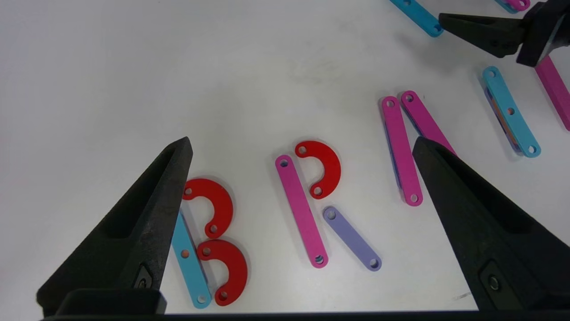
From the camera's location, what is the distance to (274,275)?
0.32 metres

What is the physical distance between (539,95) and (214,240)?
0.43 meters

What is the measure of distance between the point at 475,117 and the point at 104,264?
404mm

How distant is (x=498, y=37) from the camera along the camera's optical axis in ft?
0.91

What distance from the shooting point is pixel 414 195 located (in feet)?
1.08

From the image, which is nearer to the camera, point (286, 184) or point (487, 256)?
point (487, 256)

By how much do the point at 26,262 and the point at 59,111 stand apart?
0.17 m

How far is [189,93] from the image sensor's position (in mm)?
345

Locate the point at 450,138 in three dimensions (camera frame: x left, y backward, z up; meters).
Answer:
(-0.204, -0.346, 0.023)

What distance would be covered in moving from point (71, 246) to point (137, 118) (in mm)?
160

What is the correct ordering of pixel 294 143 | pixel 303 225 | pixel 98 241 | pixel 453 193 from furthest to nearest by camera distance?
pixel 294 143
pixel 303 225
pixel 453 193
pixel 98 241

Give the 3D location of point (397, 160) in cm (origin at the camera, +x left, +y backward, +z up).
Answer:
(-13.3, -33.0, -0.3)

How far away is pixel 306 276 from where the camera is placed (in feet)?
1.05

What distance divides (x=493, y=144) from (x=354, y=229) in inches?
7.93

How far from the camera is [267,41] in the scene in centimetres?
35.8

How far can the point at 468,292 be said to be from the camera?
0.32m

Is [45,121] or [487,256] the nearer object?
[487,256]

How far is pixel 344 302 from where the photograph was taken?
31.7cm

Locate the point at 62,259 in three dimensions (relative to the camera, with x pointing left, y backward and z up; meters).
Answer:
(0.244, -0.315, -0.112)

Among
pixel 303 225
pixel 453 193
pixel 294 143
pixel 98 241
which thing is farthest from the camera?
pixel 294 143

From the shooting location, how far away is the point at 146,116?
0.34m

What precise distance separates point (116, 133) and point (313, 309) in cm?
30.3
